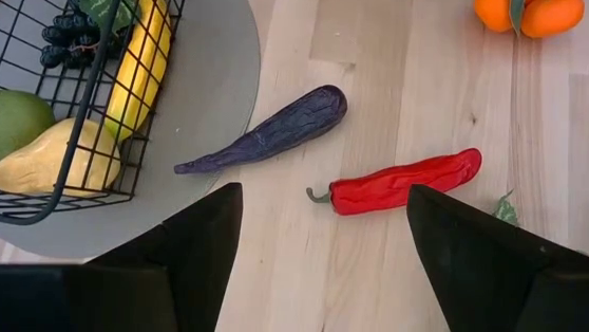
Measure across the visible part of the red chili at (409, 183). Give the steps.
Real size ≈ 12.6 cm
Endpoints: (331, 202), (479, 167)
Apparent size = √((479 - 331)² + (202 - 167)²) = 152 px
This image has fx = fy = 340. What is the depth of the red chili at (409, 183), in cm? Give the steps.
Distance = focal length · real size / apparent size = 340 · 12.6 / 152 = 28.2 cm
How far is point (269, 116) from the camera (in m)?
0.341
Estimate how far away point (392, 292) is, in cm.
28.4
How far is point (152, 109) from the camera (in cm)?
35.8
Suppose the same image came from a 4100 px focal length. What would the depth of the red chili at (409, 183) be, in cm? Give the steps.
Distance = focal length · real size / apparent size = 4100 · 12.6 / 152 = 339.9 cm
